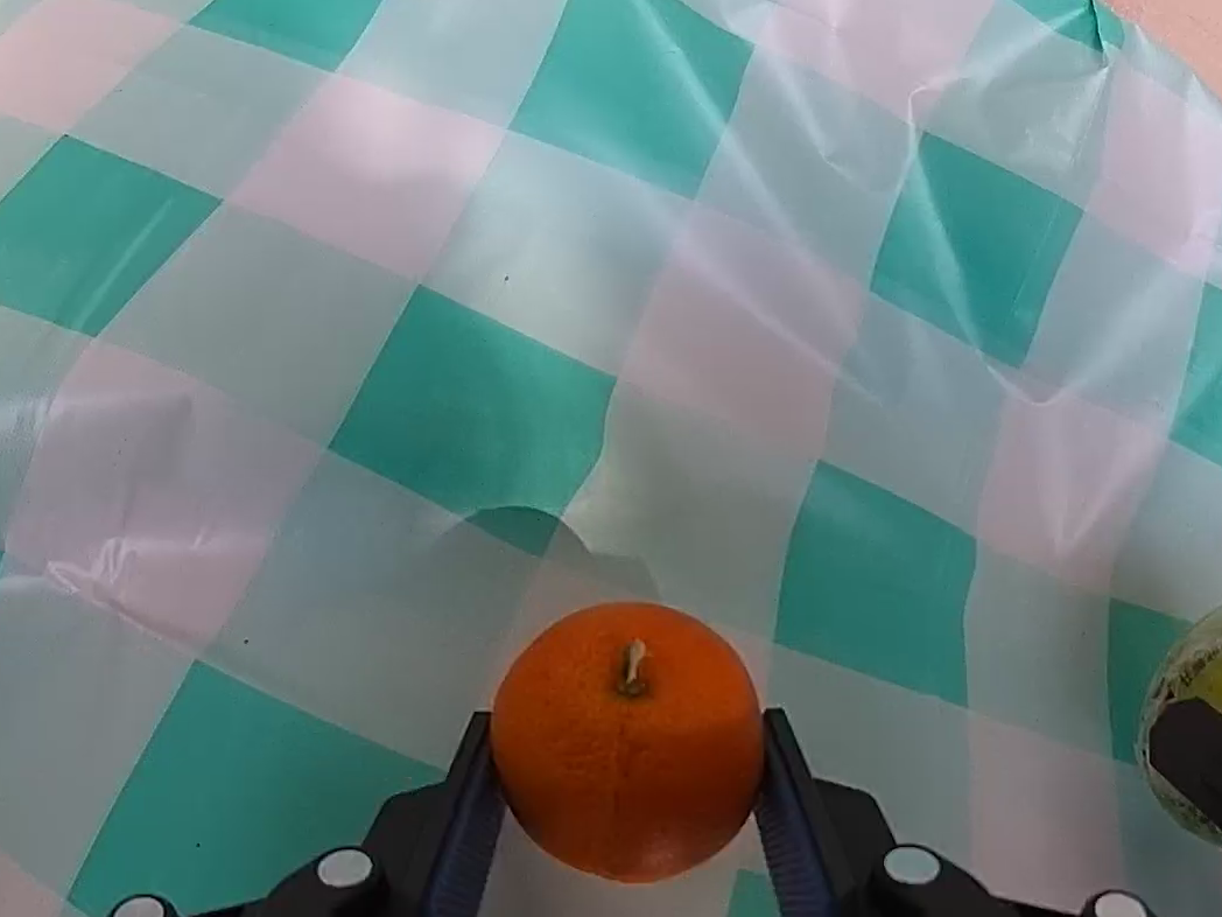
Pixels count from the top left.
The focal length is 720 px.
From where the picture was taken, the teal-and-white checked plastic cloth is about 13.9 cm away.
The orange at (625,716) lies at a distance from the teal-and-white checked plastic cloth at (257,270) of about 12.9 cm.
The estimated width of the orange is 3.9 cm.
By my estimate, the orange is 9.6 cm from the camera.
